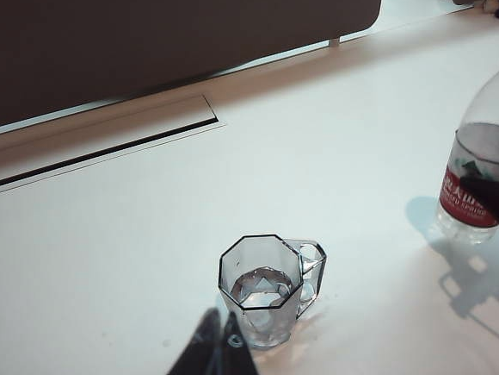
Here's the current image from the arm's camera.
1. After rotating the image 360 degrees, is the mug on the right or left of the bottle @ (489, 150)?
Left
2. Which answer, left or right, is the mistaken side of the gripper where the bottle @ (489, 150) sits in the camera view?
Left
3. Turn the image a quarter turn counterclockwise. Which of the mug or the bottle @ (489, 150) would then be further left?
The bottle
4. If this picture were rotated 90 degrees clockwise, which of the bottle @ (489, 150) or the mug would be further left?
The mug
